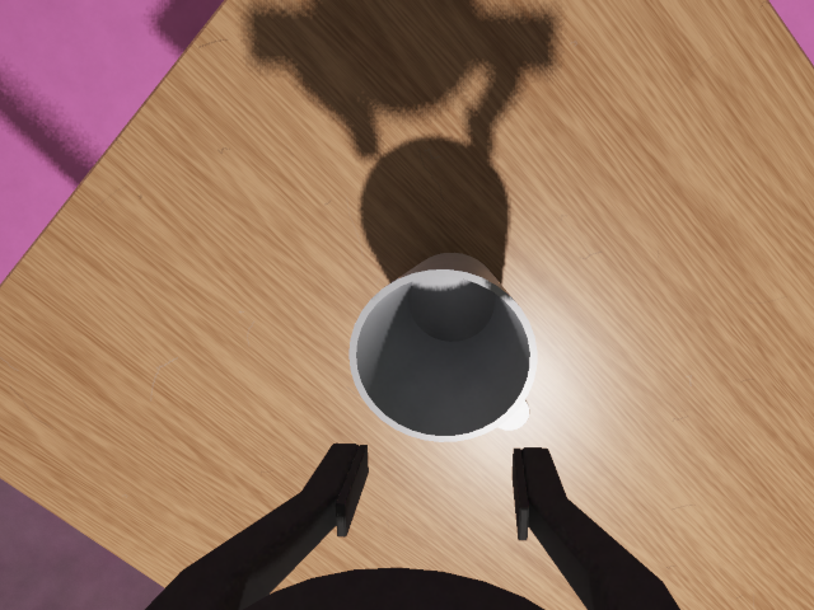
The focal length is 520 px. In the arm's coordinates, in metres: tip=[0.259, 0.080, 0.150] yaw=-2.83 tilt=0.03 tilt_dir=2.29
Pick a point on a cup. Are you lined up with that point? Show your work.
Cup: at (443, 351)
Where the gripper would land: (456, 308)
Offset right in the image ≈ -0.007 m
Offset up in the image ≈ -0.022 m
Image right, in the arm's axes = (cos(yaw), sin(yaw)) = (cos(-2.83), sin(-2.83)) = (-0.952, -0.307)
Image up, in the arm's axes = (-sin(yaw), cos(yaw)) = (0.307, -0.952)
Move = offset right × image right + offset up × image up = -0.007 × (-0.952, -0.307) + (-0.022) × (0.307, -0.952) = (0.000, 0.023) m
New position = tip + move = (0.259, 0.080) + (0.000, 0.023) = (0.259, 0.103) m
Distance to move = √(0.000² + 0.023²) = 0.023 m
Lined up (within 0.02 m)? 0.023 ≥ 0.02, so no
